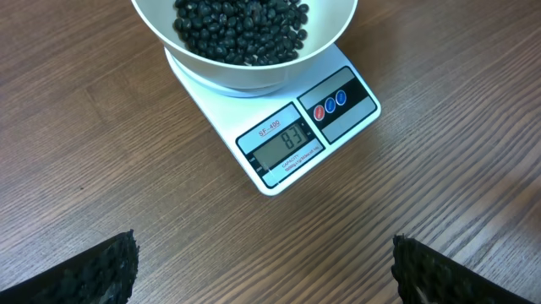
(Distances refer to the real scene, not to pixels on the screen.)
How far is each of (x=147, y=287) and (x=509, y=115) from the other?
0.420 m

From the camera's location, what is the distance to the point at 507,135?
30.8cm

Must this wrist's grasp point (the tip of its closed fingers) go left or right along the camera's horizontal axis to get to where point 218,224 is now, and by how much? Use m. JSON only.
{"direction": "left", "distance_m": 0.047}

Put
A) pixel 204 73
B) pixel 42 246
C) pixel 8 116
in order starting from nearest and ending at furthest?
pixel 204 73 < pixel 42 246 < pixel 8 116

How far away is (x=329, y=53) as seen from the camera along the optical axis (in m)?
0.278

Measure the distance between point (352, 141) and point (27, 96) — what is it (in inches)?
12.60

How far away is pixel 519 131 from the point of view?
31.1cm

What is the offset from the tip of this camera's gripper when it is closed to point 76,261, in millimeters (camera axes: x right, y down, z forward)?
(-49, -6, -25)

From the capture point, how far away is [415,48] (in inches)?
12.68

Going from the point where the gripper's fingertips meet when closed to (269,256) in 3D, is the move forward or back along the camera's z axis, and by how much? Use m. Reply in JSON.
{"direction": "forward", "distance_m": 0.153}

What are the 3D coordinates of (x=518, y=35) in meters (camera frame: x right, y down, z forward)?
(0.313, -0.149, 0.345)

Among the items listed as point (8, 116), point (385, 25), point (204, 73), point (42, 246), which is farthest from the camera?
point (385, 25)

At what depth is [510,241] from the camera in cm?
27.8

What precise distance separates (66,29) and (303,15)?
0.242m

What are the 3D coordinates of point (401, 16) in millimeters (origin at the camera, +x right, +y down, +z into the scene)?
(158, -167, 331)

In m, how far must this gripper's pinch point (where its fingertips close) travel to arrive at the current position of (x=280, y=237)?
0.164

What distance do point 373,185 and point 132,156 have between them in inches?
9.25

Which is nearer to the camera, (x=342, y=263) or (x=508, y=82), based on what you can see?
(x=342, y=263)

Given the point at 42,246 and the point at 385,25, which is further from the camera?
the point at 385,25

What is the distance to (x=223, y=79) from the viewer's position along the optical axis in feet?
0.653

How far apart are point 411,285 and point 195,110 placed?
237 mm

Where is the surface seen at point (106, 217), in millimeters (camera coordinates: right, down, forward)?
(-145, 57, 240)

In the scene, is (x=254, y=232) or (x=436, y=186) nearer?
(x=254, y=232)

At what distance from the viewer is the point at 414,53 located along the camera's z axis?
0.320 meters

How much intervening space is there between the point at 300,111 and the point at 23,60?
0.276m

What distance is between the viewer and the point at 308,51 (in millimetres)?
250

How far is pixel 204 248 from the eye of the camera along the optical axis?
0.798 ft
